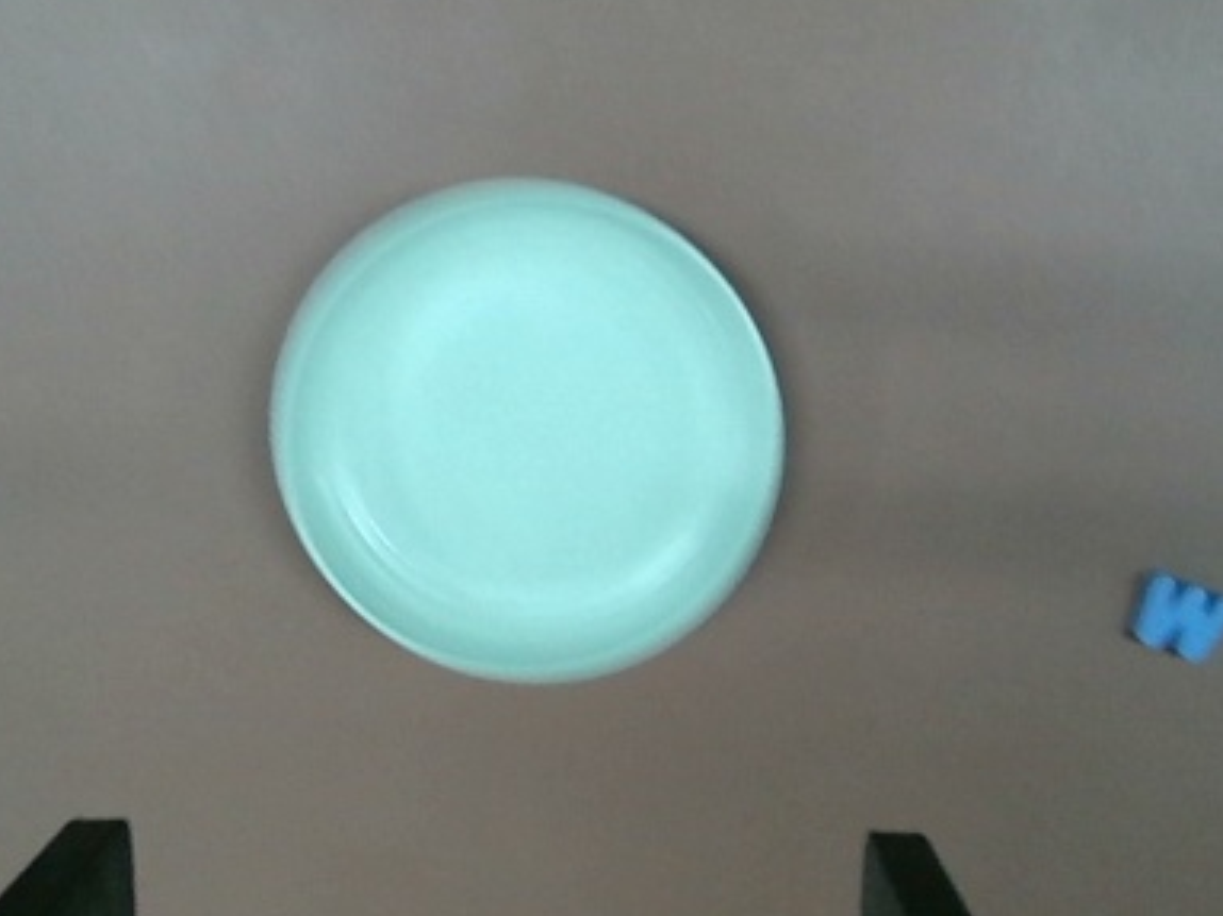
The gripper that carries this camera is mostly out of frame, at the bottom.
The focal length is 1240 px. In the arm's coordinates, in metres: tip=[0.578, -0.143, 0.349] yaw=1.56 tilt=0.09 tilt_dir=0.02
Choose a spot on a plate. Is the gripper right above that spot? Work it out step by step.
Plate: pixel (528, 397)
Spot straight below the gripper: (550, 423)
Error right in the image ~ -0.009 m
Error up in the image ~ 0.011 m
Image right, in the arm's axes = (cos(yaw), sin(yaw)) = (cos(1.56), sin(1.56)) = (0.011, 1.000)
Image up, in the arm's axes = (-sin(yaw), cos(yaw)) = (-1.000, 0.011)
Move = error right * image right + error up * image up = -0.009 * (0.011, 1.000) + 0.011 * (-1.000, 0.011) = (-0.011, -0.009) m
Target = tip + move = (0.578, -0.143) + (-0.011, -0.009) = (0.567, -0.152) m
Length of the move = sqrt((-0.011)**2 + (-0.009)**2) = 0.014 m
Lined up (within 0.02 m)? 0.014 < 0.02, so yes
